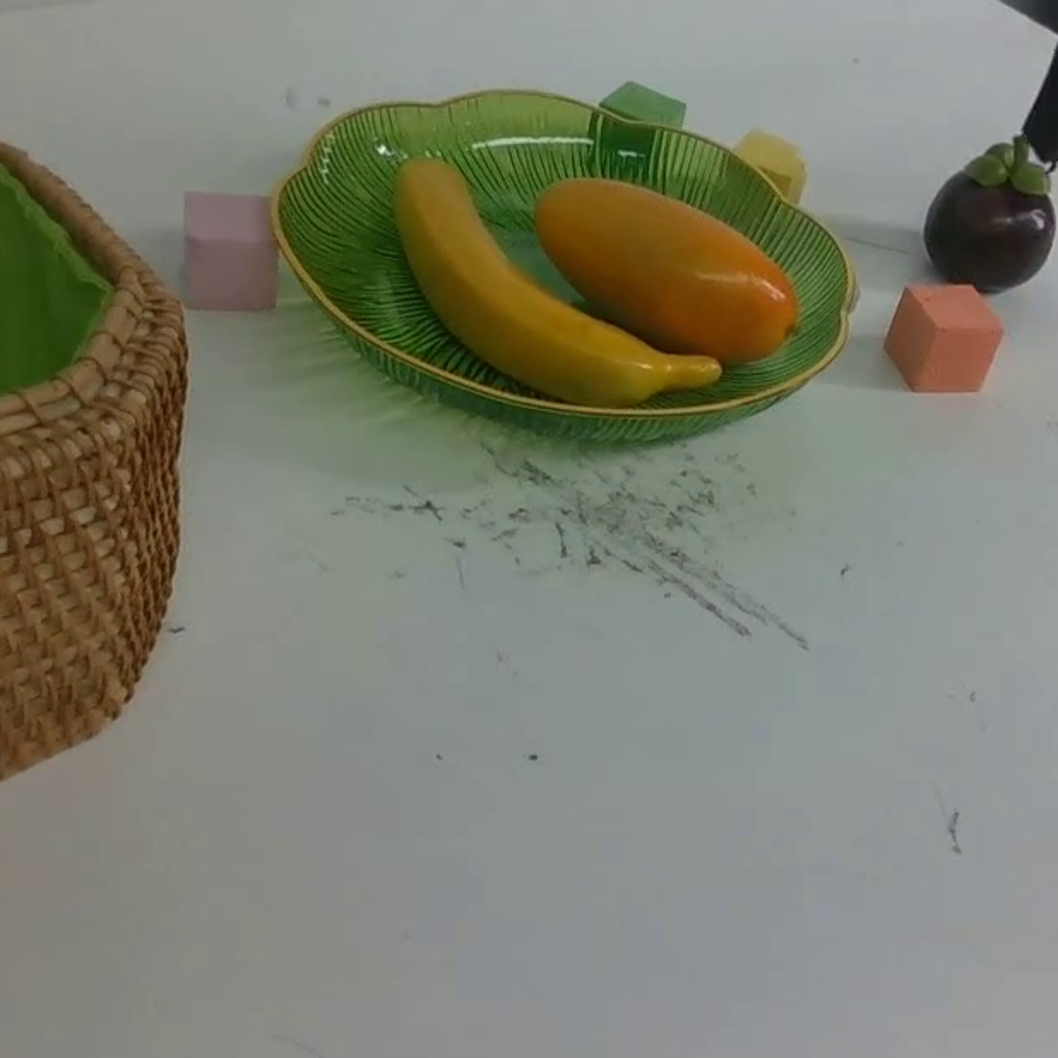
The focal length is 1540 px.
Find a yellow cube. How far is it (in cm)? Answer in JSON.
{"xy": [767, 151], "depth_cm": 76.2}
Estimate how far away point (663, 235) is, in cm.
62.8
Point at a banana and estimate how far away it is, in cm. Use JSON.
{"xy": [546, 343], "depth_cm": 59.5}
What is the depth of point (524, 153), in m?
0.73
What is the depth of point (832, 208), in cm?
82.0
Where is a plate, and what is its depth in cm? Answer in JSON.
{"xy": [524, 137], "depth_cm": 73.0}
